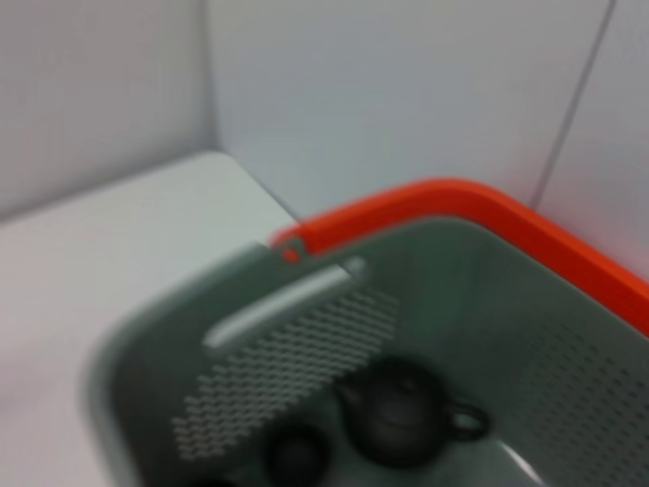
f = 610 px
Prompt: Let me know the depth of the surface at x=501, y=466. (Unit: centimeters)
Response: The camera is 44.2 cm from the surface at x=501, y=466.

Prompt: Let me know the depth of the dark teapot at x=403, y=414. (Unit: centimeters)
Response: The camera is 41.3 cm from the dark teapot at x=403, y=414.

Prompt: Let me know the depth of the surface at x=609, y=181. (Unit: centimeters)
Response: The camera is 33.1 cm from the surface at x=609, y=181.

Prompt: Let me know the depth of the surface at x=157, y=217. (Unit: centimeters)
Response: The camera is 61.6 cm from the surface at x=157, y=217.

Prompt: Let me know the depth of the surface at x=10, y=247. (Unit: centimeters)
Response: The camera is 58.0 cm from the surface at x=10, y=247.

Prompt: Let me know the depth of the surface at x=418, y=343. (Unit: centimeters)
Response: The camera is 46.9 cm from the surface at x=418, y=343.

